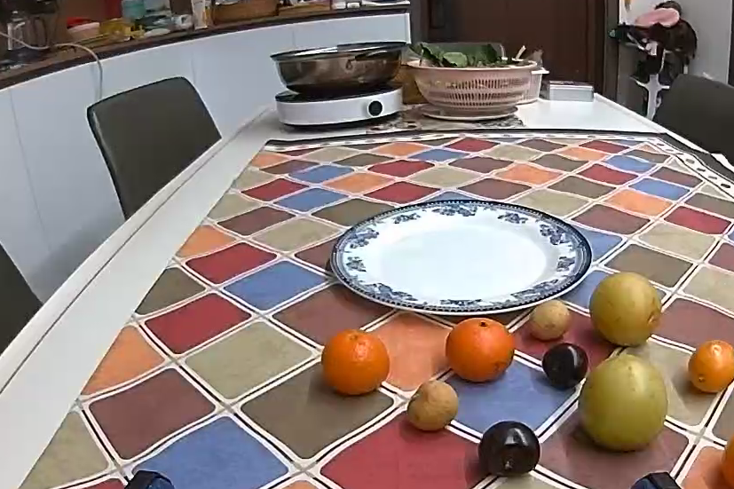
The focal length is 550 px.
A bar sliding in from the left side of the image would reach which one last, the small orange located at (479, 349) or the large green-yellow fruit located at (622, 409)? The large green-yellow fruit.
After spinning the image half a turn, is the large green-yellow fruit located at (622, 409) on the left-hand side? Yes.
